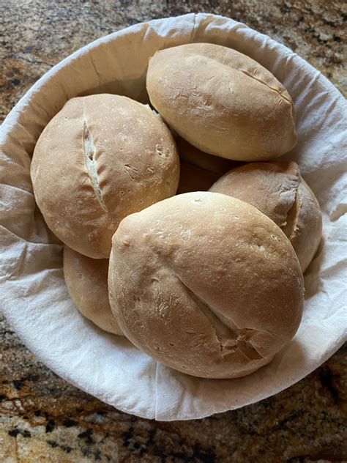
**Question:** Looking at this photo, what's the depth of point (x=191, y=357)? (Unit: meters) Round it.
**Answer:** 0.36m

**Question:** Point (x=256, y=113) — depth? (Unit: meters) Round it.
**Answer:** 0.40m

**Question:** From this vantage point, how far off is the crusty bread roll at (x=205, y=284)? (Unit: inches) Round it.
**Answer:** 14in

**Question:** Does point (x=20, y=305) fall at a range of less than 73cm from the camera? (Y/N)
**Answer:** Y

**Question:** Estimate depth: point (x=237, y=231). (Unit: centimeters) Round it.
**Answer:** 35cm

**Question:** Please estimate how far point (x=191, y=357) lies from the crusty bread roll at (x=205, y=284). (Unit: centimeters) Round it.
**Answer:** 4cm

